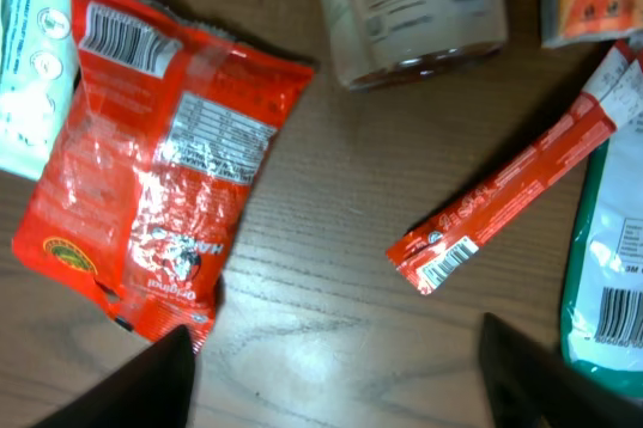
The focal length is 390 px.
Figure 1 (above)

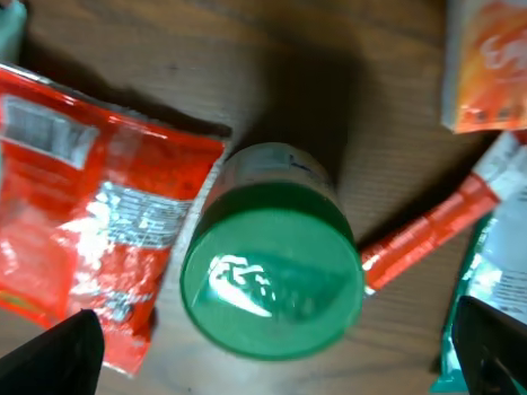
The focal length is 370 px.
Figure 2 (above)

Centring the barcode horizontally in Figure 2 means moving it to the right.
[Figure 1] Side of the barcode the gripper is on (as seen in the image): left
